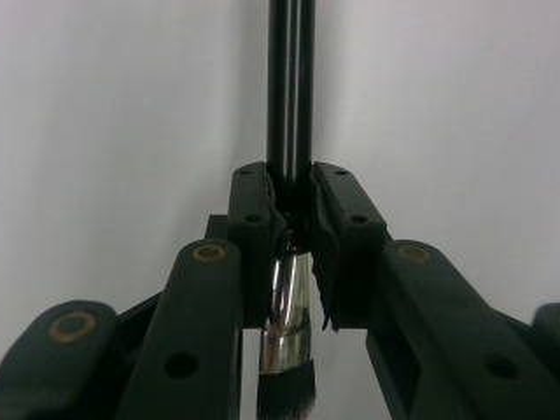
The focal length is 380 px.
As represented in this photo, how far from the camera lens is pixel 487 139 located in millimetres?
130

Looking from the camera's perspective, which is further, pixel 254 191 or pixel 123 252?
pixel 123 252

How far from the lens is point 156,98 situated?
4.66 inches

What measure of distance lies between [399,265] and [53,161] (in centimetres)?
10.9

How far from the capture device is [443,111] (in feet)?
0.418

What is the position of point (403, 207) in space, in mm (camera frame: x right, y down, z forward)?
(42, -1, 131)

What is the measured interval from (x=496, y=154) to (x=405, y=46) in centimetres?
4.8

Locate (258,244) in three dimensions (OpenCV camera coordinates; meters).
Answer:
(-0.005, 0.007, 0.077)

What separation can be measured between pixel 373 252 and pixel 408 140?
0.212 ft

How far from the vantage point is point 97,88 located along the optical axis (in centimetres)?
11.6

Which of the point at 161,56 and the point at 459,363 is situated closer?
the point at 459,363

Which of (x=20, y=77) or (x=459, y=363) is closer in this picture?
(x=459, y=363)

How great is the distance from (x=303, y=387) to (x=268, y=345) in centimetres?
1.5

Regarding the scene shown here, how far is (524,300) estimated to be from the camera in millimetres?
141

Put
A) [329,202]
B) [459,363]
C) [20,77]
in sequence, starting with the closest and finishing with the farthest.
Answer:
1. [459,363]
2. [329,202]
3. [20,77]

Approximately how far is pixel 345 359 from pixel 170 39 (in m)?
0.123

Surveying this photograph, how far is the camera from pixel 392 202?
130 mm

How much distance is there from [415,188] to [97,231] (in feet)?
0.353

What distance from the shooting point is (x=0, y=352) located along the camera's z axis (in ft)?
0.411

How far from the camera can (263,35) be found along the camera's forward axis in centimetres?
11.9

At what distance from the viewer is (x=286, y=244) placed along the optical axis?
0.095 meters

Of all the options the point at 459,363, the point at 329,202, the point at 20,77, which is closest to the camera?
the point at 459,363

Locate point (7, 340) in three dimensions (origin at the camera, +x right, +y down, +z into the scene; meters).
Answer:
(-0.093, 0.045, 0.125)
